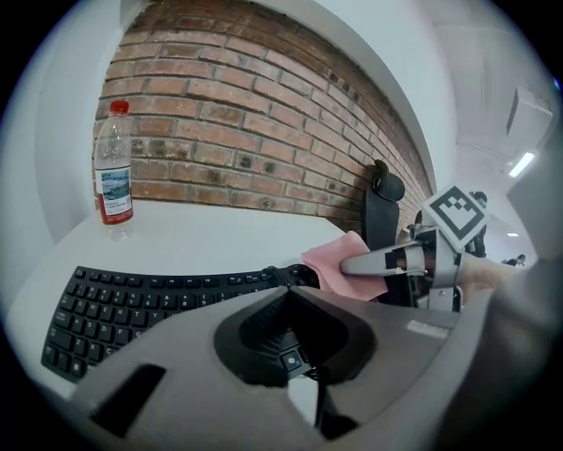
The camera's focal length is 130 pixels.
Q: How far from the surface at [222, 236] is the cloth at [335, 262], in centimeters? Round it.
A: My estimate is 23 centimeters.
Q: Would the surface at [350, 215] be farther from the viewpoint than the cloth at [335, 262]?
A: yes
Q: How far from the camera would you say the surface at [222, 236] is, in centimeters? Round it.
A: The surface at [222, 236] sits about 27 centimeters away.
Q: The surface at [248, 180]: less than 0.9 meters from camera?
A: yes
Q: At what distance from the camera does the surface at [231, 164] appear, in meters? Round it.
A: About 0.36 meters from the camera.
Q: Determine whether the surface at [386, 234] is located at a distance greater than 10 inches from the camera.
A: yes
